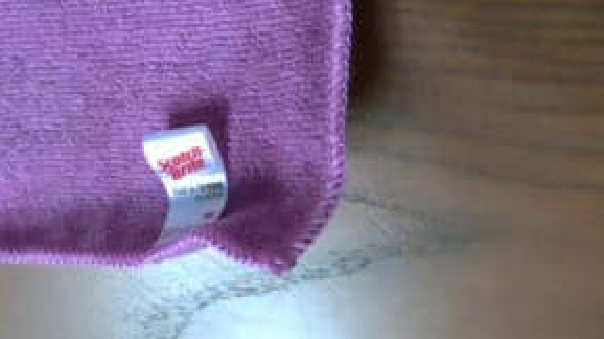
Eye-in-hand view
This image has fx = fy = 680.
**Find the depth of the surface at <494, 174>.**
7.3 inches

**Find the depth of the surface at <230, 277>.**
8.2 inches

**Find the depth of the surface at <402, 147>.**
7.4 inches

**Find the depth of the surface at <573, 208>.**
7.3 inches

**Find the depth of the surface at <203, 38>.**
7.2 inches

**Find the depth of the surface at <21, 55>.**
7.8 inches

